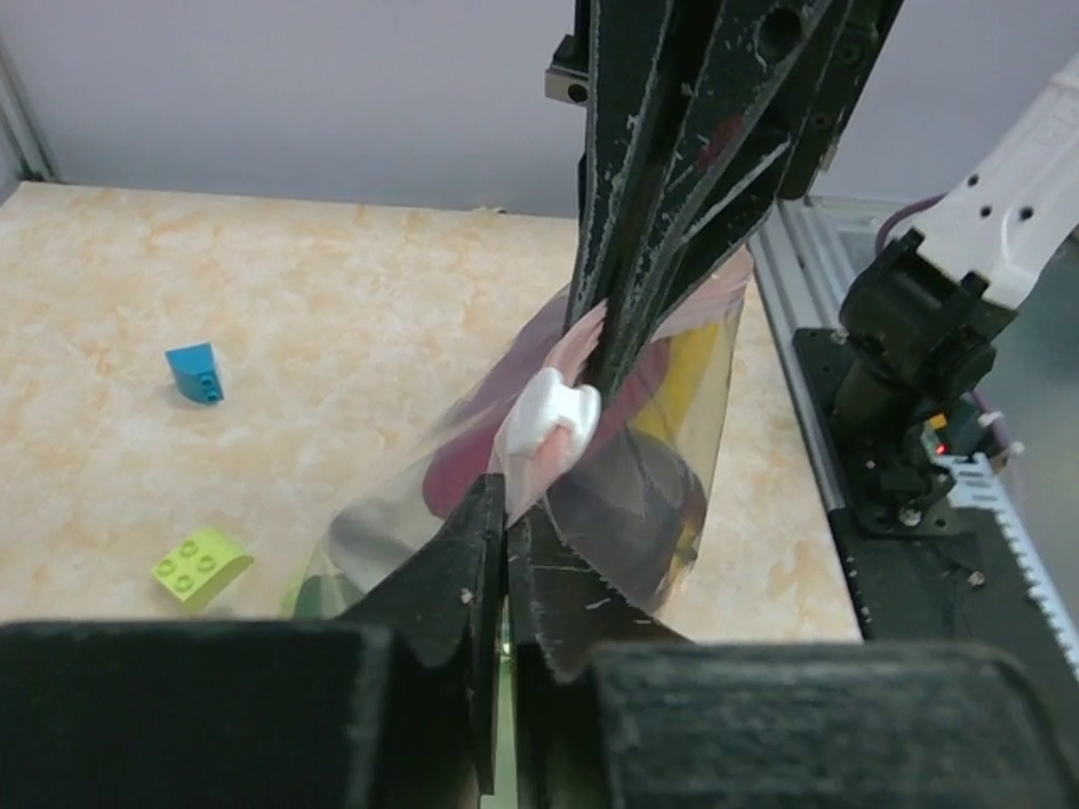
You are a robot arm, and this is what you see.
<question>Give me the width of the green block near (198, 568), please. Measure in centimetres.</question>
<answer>4.2</answer>
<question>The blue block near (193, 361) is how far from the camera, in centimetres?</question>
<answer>51.5</answer>
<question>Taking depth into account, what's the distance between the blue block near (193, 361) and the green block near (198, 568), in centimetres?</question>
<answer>16.3</answer>
